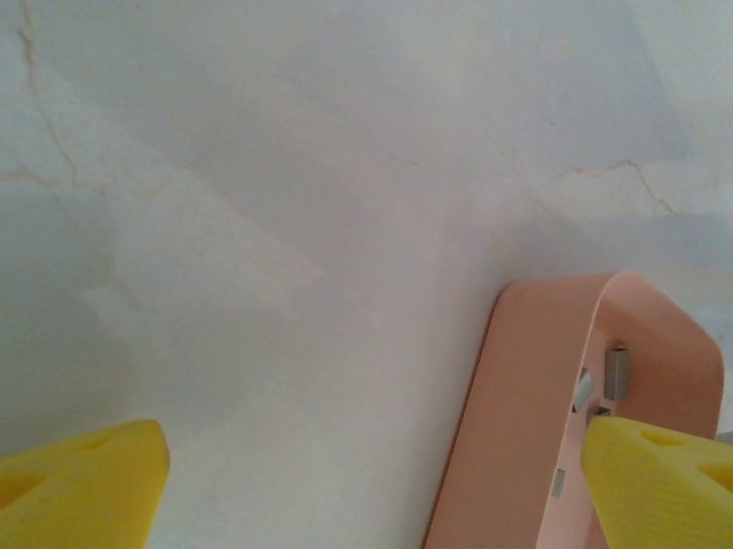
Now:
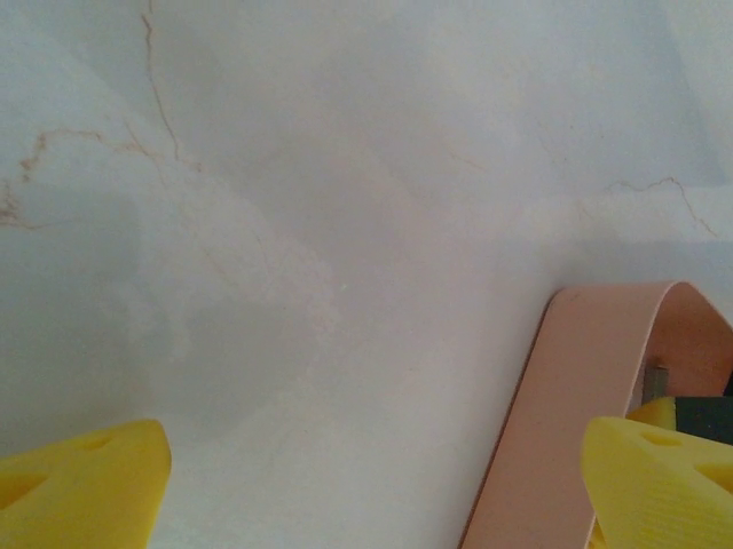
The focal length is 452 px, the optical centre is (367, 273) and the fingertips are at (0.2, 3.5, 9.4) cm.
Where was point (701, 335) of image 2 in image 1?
[655, 319]
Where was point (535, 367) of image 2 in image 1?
[487, 364]
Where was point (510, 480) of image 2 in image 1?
[468, 477]
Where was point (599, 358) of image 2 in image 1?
[548, 354]
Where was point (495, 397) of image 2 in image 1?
[450, 394]
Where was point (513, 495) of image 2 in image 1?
[472, 492]
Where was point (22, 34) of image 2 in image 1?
out of view
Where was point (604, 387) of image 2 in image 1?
[553, 383]
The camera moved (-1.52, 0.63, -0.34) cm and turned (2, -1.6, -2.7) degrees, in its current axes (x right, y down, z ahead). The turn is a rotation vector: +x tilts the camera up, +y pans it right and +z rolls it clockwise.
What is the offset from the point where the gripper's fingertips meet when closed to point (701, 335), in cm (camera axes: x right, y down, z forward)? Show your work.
Same point in image 1: (655, 319)
Lens distortion: small
With the camera's turn undone = (655, 319) rotated by (-2, 1.6, 2.7) degrees = (672, 350)
Shift in x = 672 - 701 = -29 px
Pixels from centre = 672 - 367 = 305 px
Depth = (focal length * move right - pixels from centre * move ahead) / shift = (452 * (-1.52) - 305 * (-0.34)) / (-29) = (-687.04 - (-103.7)) / (-29) = -583.34 / (-29) = 20.1 cm
Right of the camera: about 15.1 cm
Down from the camera: about 2.8 cm
Offset = (right, down, depth) - fingertips = (15.1, 2.8, 20.1) - (0.2, 3.5, 9.4) = (14.9, -0.7, 10.7) cm
Between the fingers? no
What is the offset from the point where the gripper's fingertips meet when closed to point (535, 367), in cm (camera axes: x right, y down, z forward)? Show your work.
Same point in image 1: (487, 364)
Lens distortion: small
With the camera's turn undone = (487, 364) rotated by (-2, 1.6, 2.7) degrees = (497, 387)
Shift in x = 497 - 535 = -38 px
Pixels from centre = 497 - 367 = 130 px
Depth = (focal length * move right - pixels from centre * move ahead) / shift = (452 * (-1.52) - 130 * (-0.34)) / (-38) = (-687.04 - (-44.2)) / (-38) = -642.84 / (-38) = 16.9 cm
Right of the camera = (x - centre x) * depth / focal length = (535 - 367) * 16.9 / 452 = 6.3 cm
Down from the camera = (y - centre y) * depth / focal length = (367 - 273) * 16.9 / 452 = 3.5 cm
Offset = (right, down, depth) - fingertips = (6.3, 3.5, 16.9) - (0.2, 3.5, 9.4) = (6.1, 0.0, 7.5) cm
Between the fingers? no
